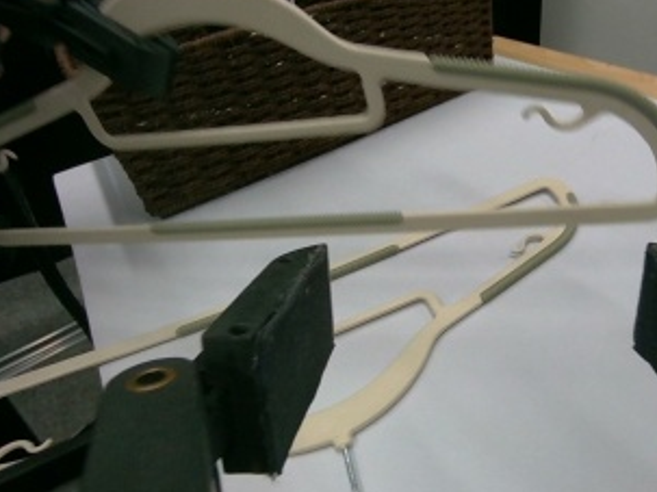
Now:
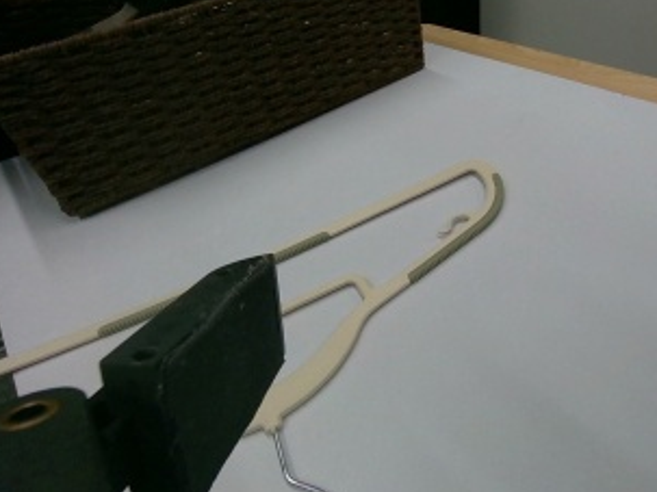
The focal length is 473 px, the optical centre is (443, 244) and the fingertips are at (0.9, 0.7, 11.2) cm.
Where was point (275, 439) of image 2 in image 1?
[344, 456]
